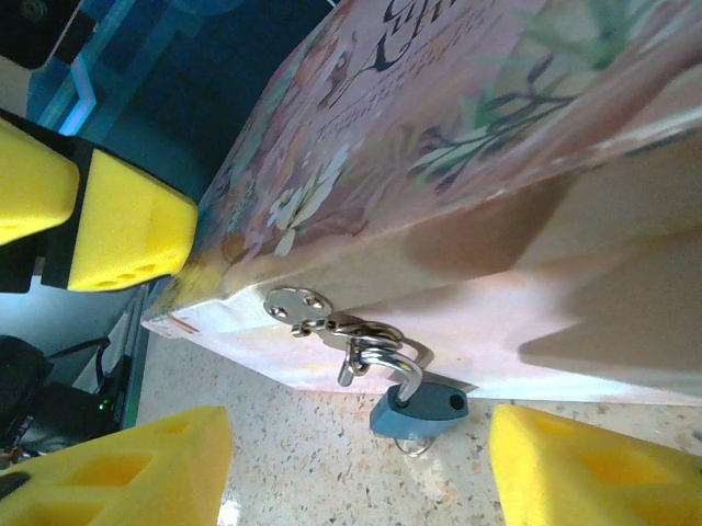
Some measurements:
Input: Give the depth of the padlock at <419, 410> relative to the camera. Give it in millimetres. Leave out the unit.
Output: 126
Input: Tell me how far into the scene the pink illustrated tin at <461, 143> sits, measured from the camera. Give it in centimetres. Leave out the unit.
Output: 6.6
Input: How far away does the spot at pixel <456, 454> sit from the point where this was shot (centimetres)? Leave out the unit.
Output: 13.7
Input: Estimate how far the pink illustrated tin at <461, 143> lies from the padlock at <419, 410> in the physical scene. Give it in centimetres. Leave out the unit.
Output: 8.6
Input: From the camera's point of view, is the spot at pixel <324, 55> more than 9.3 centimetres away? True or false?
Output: True
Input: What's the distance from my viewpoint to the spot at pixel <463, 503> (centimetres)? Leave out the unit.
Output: 12.7
